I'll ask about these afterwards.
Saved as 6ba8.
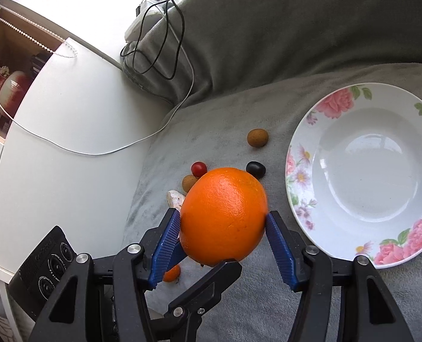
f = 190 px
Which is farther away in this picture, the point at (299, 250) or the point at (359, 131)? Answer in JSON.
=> {"estimate": "point at (359, 131)"}
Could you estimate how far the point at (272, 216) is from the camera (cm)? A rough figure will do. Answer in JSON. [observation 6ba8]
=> {"estimate_cm": 11}
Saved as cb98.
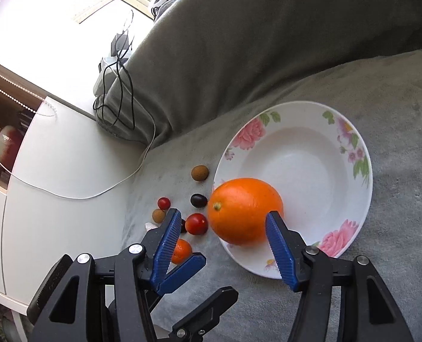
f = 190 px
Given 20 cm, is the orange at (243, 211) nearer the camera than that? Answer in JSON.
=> {"estimate": true}
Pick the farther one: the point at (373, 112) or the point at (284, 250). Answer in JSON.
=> {"estimate": "point at (373, 112)"}
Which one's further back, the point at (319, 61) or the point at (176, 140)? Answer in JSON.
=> {"estimate": "point at (176, 140)"}
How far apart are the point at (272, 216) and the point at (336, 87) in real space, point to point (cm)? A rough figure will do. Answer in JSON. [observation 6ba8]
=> {"estimate_cm": 20}
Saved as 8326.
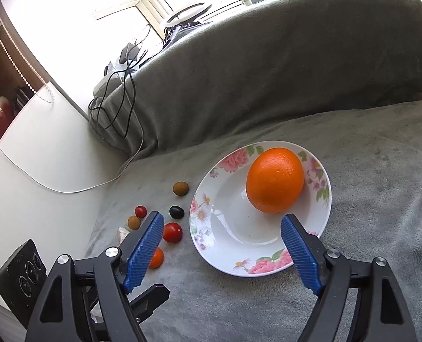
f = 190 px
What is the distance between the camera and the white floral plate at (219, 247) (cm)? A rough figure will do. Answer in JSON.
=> {"estimate_cm": 21}
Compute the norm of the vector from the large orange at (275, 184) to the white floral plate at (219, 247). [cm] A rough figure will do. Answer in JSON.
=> {"estimate_cm": 10}
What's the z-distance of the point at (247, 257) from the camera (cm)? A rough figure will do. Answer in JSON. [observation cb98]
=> {"estimate_cm": 16}
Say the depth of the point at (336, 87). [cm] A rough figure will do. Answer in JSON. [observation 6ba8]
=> {"estimate_cm": 18}
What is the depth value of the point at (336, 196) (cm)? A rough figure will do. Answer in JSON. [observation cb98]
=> {"estimate_cm": 14}
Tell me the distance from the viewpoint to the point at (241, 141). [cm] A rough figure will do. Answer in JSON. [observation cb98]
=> {"estimate_cm": 23}
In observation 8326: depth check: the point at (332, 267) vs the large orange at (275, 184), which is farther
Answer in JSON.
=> {"estimate": "large orange at (275, 184)"}
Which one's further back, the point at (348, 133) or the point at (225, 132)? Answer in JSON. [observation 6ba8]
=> {"estimate": "point at (225, 132)"}
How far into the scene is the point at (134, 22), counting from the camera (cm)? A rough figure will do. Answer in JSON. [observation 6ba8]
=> {"estimate_cm": 28}
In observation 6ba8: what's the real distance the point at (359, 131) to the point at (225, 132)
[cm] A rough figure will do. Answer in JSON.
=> {"estimate_cm": 20}
